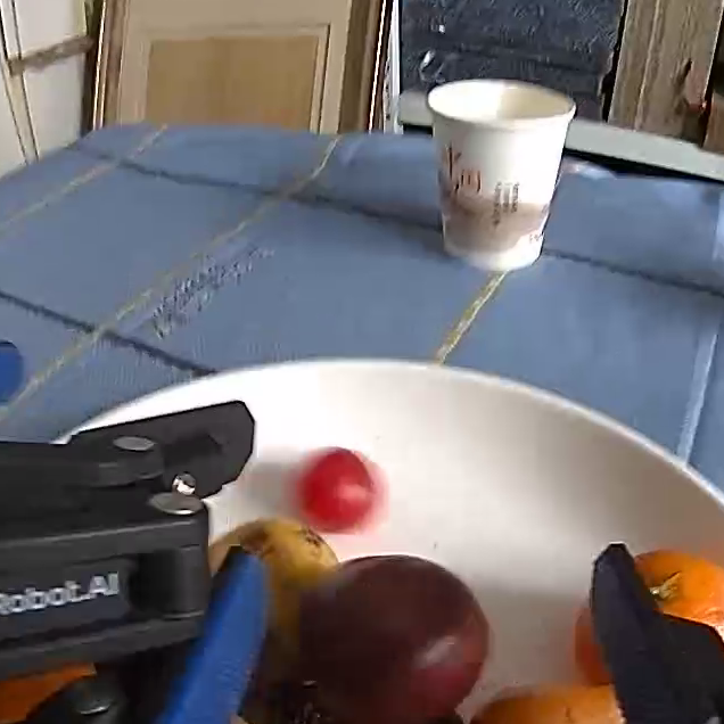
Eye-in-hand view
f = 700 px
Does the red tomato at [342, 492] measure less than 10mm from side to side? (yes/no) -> no
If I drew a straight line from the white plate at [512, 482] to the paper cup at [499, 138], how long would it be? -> 16.8cm
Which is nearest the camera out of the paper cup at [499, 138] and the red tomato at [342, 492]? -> the red tomato
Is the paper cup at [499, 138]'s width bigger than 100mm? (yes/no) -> no
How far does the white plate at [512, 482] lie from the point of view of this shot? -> 22.3cm
